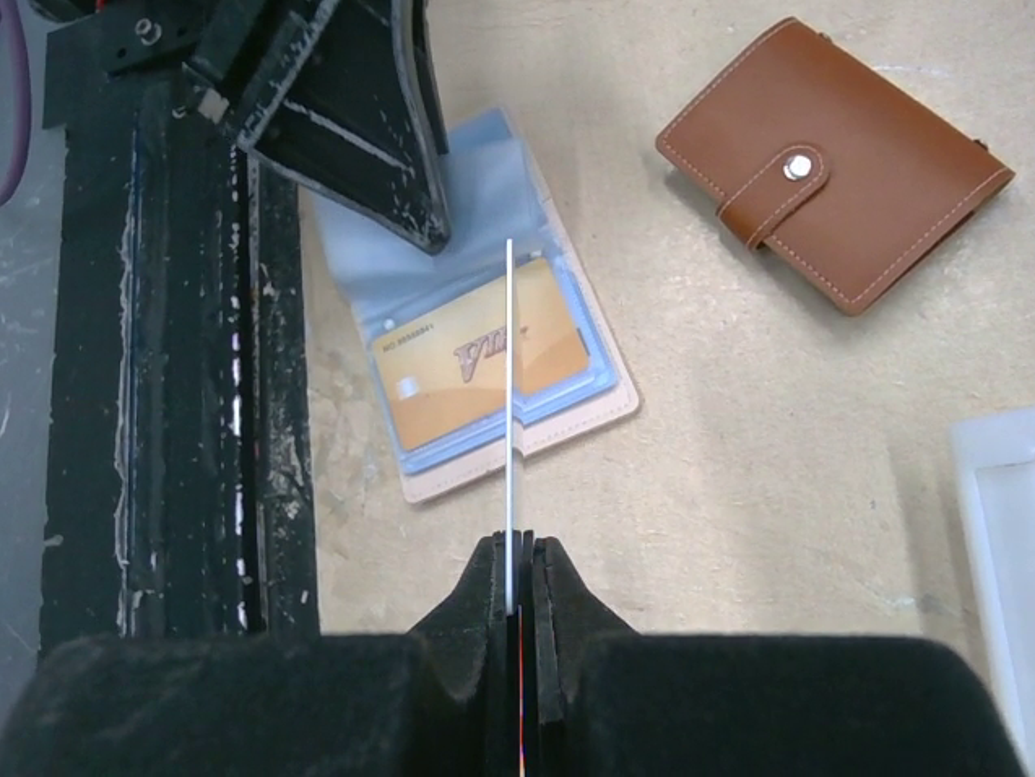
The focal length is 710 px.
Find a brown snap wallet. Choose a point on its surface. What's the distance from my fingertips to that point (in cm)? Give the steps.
Where the fingertips would meet: pixel (523, 521), depth ≈ 14.8 cm
Brown snap wallet: pixel (842, 176), depth ≈ 25.3 cm
Ahead = object depth - fingertip depth = 25.3 - 14.8 = 10.5 cm
Right of the fingertips ≈ 11.3 cm
Down from the fingertips ≈ -10.5 cm
Total distance = sqrt(ahead^2 + right^2 + down^2) = sqrt(10.5^2 + 11.3^2 + (-10.5)^2) = 18.7 cm
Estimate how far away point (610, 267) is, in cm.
29.4
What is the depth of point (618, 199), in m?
0.299
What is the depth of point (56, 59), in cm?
41.0
